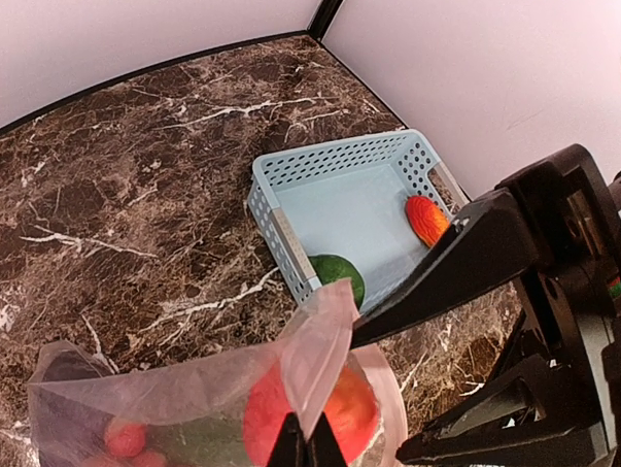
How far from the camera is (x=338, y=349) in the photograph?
0.105m

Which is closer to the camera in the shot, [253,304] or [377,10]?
[253,304]

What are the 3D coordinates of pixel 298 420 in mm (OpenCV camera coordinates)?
(-3, 48, 82)

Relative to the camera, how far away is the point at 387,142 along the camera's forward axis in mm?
504

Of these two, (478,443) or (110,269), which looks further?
(110,269)

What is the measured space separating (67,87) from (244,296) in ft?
1.340

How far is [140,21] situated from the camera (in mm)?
416

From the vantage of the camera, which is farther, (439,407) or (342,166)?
(342,166)

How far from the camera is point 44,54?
33.4cm

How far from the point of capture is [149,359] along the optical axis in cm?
31.8

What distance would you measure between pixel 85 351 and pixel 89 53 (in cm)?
40.3

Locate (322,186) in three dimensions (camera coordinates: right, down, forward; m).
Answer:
(0.018, -0.067, 0.499)

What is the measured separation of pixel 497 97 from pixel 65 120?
0.711 metres

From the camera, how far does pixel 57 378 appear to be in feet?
0.868

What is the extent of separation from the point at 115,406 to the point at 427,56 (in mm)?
742

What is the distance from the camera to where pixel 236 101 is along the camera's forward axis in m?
0.517

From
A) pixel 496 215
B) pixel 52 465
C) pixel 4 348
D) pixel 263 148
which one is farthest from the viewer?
pixel 263 148

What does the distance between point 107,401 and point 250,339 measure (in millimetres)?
167

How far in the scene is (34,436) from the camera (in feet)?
0.757

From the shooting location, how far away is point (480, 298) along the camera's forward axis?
0.534m

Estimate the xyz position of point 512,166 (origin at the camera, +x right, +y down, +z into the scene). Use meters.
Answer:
(0.393, -0.130, 0.603)

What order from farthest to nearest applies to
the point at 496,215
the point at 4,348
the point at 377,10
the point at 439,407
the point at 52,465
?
the point at 377,10 > the point at 439,407 > the point at 4,348 > the point at 52,465 > the point at 496,215

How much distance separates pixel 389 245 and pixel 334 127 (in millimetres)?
220
